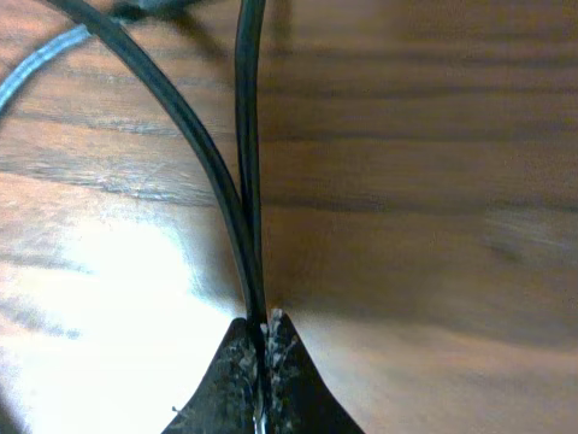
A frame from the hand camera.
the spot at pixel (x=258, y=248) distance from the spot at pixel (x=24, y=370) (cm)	8.2
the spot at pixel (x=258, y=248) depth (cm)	10.0
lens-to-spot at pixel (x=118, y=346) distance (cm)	11.0
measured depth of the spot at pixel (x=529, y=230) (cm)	10.9
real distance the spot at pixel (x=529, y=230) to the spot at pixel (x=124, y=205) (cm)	10.7
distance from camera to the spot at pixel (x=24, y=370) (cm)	11.0
